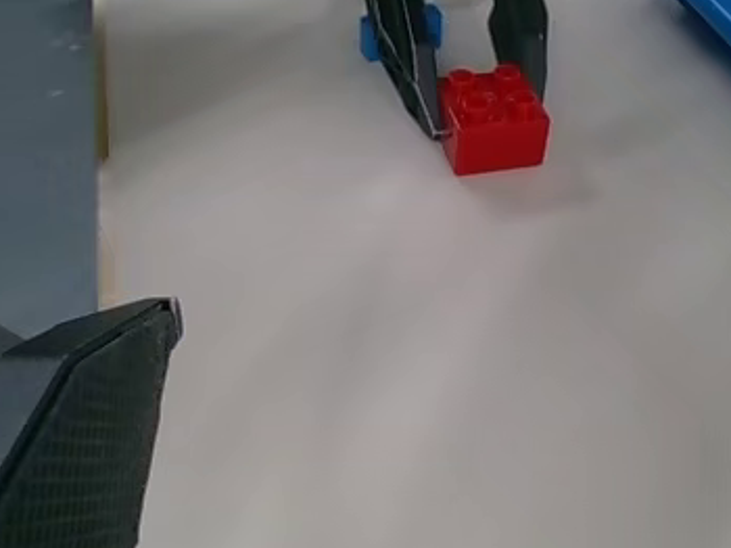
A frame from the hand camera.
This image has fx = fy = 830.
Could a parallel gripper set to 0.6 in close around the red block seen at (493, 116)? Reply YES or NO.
NO.

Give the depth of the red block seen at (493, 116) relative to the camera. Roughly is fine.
27 cm.

